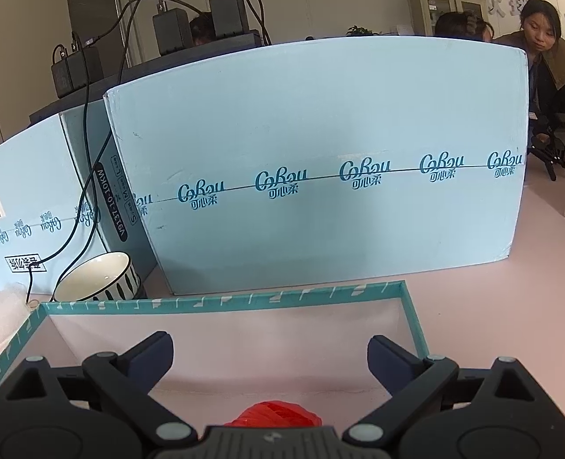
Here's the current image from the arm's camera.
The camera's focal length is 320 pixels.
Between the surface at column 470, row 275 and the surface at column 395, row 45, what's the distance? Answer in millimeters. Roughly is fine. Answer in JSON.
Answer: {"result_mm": 281}
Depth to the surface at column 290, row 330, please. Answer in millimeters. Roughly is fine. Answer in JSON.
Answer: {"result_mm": 221}
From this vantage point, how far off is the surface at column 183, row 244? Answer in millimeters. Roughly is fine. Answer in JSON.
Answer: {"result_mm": 375}
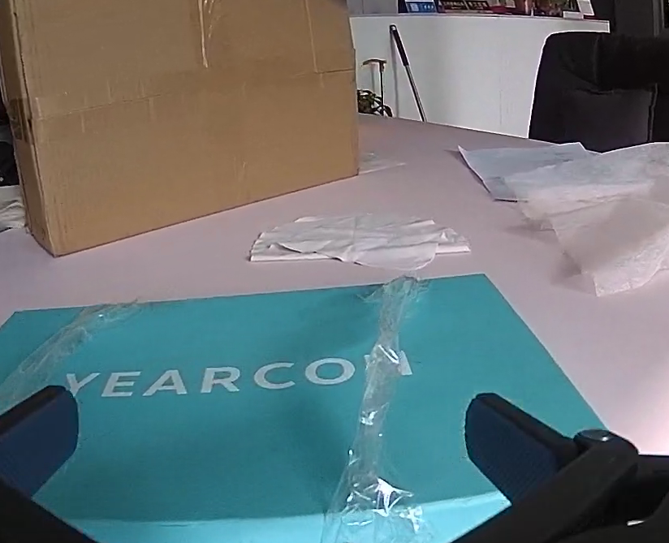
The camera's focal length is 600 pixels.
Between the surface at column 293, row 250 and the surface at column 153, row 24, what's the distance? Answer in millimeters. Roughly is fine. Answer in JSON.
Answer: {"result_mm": 271}
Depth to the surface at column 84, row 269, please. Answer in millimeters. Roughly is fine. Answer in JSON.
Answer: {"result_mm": 522}
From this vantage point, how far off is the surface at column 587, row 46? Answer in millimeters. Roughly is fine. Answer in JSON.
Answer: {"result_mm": 2003}
